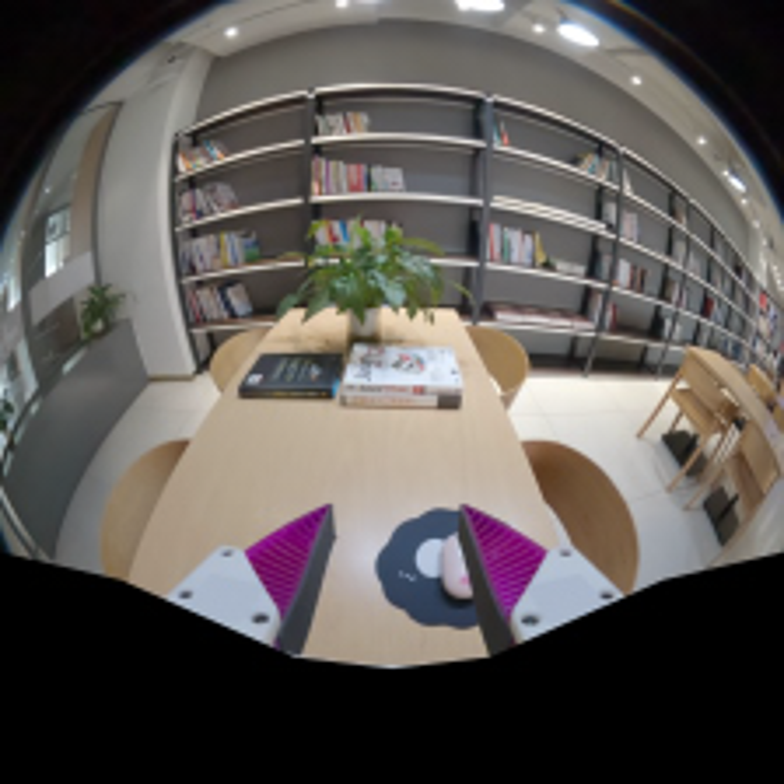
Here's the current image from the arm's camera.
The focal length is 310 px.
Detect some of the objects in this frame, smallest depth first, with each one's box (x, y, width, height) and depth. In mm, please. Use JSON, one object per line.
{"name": "pink computer mouse", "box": [441, 536, 31, 62], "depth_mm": 341}
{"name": "black mouse pad", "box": [374, 508, 102, 122], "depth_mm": 380}
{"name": "wooden desk", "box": [130, 312, 426, 353], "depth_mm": 520}
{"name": "wooden chair", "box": [522, 441, 118, 154], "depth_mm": 546}
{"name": "green potted plant", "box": [276, 220, 196, 120], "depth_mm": 724}
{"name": "black book", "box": [238, 354, 105, 45], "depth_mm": 731}
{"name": "white book", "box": [343, 343, 119, 53], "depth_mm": 732}
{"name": "wooden chair", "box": [210, 329, 60, 63], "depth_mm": 1002}
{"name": "wooden chair", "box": [466, 326, 62, 84], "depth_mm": 1046}
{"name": "white book", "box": [382, 168, 24, 24], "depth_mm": 1649}
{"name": "white book", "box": [228, 284, 24, 34], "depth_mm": 2062}

